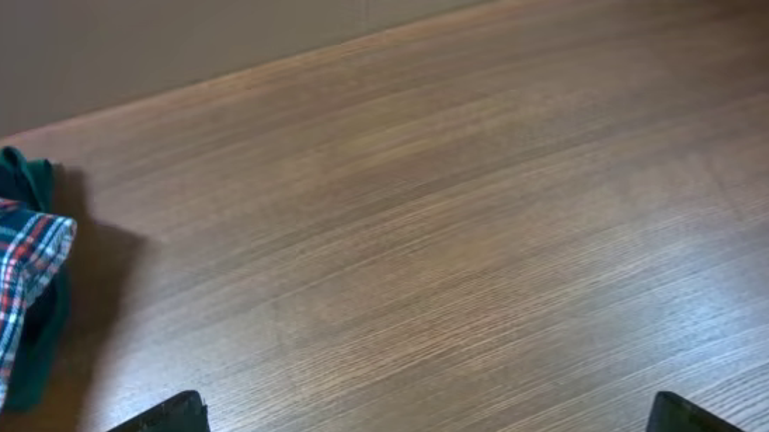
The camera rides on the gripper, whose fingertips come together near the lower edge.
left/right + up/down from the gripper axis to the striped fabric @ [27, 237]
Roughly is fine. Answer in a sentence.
Go 13 in left and 3 in down.
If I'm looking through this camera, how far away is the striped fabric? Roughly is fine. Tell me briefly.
About 14 in from the camera.
